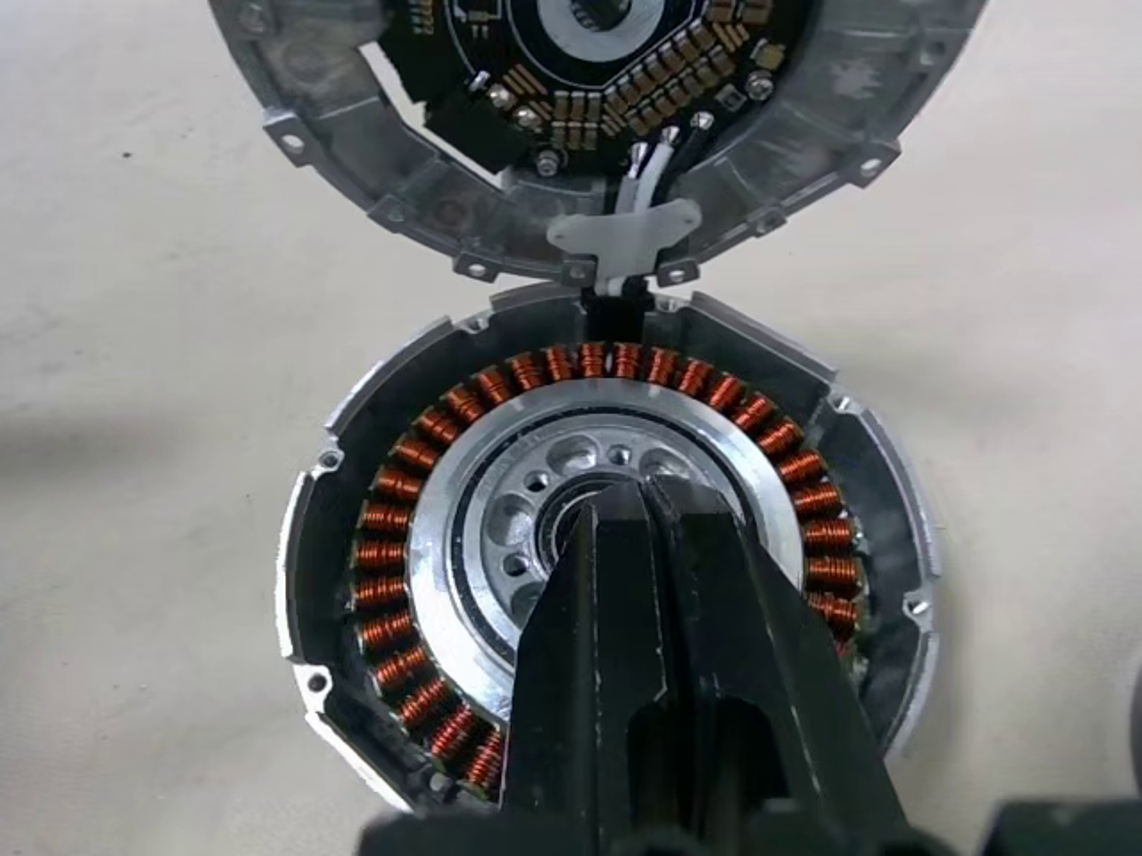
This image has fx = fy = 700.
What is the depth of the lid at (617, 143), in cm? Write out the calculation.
Actual size ≈ 8.2 cm
Opposite edges: (279, 143), (898, 143)
Size in the image = 898 - 279 = 619 px
Depth = focal length · actual size / size in the image = 700 · 8.2 / 619 = 9.3 cm
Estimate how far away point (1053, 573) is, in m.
0.130
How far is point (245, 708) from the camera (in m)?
0.125
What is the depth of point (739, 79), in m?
0.090
